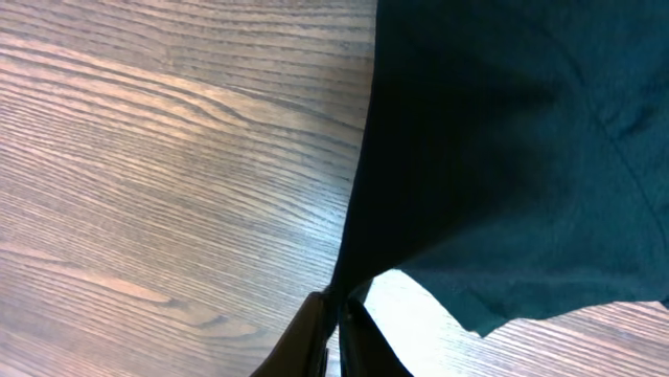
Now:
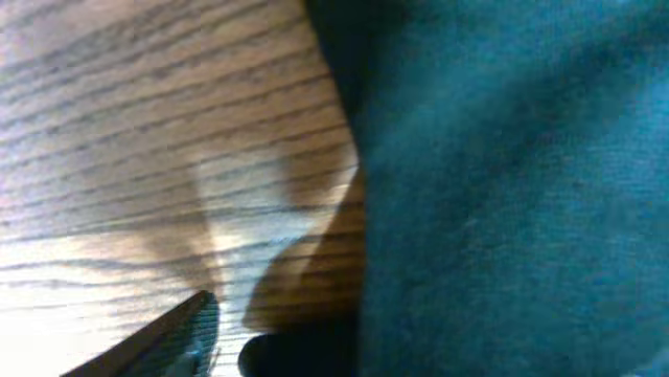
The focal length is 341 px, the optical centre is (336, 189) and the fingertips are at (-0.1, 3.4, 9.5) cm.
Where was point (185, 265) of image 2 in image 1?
[265, 127]
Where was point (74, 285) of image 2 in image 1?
[206, 114]
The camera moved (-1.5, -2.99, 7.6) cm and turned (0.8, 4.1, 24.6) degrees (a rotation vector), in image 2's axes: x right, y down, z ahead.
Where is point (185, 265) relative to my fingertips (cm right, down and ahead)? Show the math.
Match in image 1: (265, 127)
Lens distortion: small
Corrected for the turn = (265, 127) rotated by (-0.8, -4.1, -24.6) degrees = (221, 172)
Parallax in y = 172 - 265 = -93 px
Pixels from centre = 172 - 189 = -17 px
Depth = (focal length · move down - pixels from centre · move ahead) / parallax = (341 · (-2.99) - (-17) · 7.6) / (-93) = (-1019.59 - (-129.2)) / (-93) = -890.39 / (-93) = 9.6 cm
Right of the camera = (x - centre x) · depth / focal length = (185 - 336) · 9.6 / 341 = -4.3 cm
Down from the camera = (y - centre y) · depth / focal length = (265 - 189) · 9.6 / 341 = 2.1 cm
From the fingertips = (right, down, depth) - fingertips = (-4.3, 2.1, 9.6) - (-0.1, 3.4, 9.5) = (-4.2, -1.3, 0.1) cm
Is that point where the fingertips would close? maybe
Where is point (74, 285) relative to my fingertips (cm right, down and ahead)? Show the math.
Match in image 1: (206, 114)
Lens distortion: small
Corrected for the turn = (206, 114) rotated by (-0.8, -4.1, -24.6) degrees = (159, 184)
Parallax in y = 184 - 285 = -101 px
Pixels from centre = 184 - 189 = -5 px
Depth = (focal length · move down - pixels from centre · move ahead) / parallax = (341 · (-2.99) - (-5) · 7.6) / (-101) = (-1019.59 - (-38)) / (-101) = -981.59 / (-101) = 9.7 cm
Right of the camera = (x - centre x) · depth / focal length = (74 - 336) · 9.7 / 341 = -7.5 cm
Down from the camera = (y - centre y) · depth / focal length = (285 - 189) · 9.7 / 341 = 2.7 cm
From the fingertips = (right, down, depth) - fingertips = (-7.5, 2.7, 9.7) - (-0.1, 3.4, 9.5) = (-7.4, -0.7, 0.2) cm
Is that point where the fingertips would close? no
